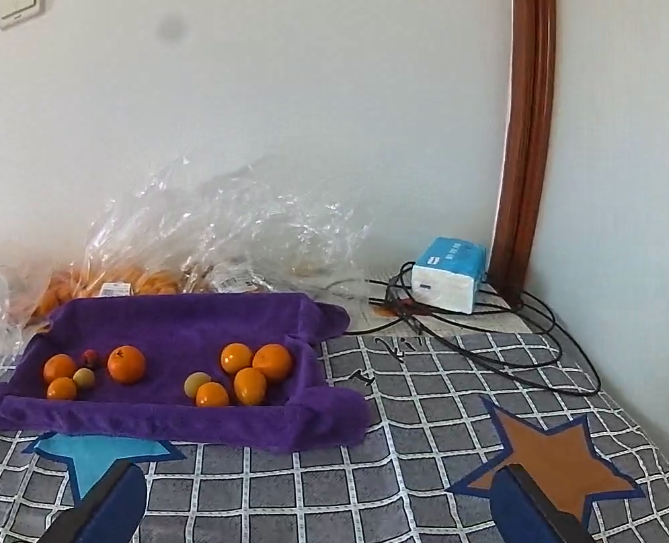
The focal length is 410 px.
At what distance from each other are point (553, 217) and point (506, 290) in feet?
0.514

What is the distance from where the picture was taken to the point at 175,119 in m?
0.559

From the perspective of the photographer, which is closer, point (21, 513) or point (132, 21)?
point (21, 513)

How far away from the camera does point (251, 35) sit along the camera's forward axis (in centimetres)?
52.9

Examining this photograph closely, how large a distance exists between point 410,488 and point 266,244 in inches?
15.55

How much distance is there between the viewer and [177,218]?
0.581 meters

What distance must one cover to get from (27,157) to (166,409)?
1.685 feet

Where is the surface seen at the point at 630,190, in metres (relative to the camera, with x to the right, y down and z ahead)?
(0.375, -0.123, 0.427)

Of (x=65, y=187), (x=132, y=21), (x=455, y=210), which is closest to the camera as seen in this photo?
(x=132, y=21)

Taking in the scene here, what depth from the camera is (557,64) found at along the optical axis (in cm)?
53.7

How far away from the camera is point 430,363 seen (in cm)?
45.4

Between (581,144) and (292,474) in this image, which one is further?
(581,144)

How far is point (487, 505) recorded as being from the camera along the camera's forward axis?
0.276 metres

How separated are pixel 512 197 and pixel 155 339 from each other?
0.594 m

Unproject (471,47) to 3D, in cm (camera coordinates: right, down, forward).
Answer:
(22.0, -37.5, 58.0)

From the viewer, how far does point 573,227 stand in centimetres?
55.5

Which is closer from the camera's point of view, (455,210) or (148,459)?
(148,459)

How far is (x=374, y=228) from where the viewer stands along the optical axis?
67.8 cm

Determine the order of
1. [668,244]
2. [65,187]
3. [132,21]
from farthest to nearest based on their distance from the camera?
[65,187], [132,21], [668,244]

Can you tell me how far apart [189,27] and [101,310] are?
1.392ft

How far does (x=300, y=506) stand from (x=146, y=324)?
1.068ft

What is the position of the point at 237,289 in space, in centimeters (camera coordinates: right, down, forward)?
(-12.9, 2.3, 53.9)

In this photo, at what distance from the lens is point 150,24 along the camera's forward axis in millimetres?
489
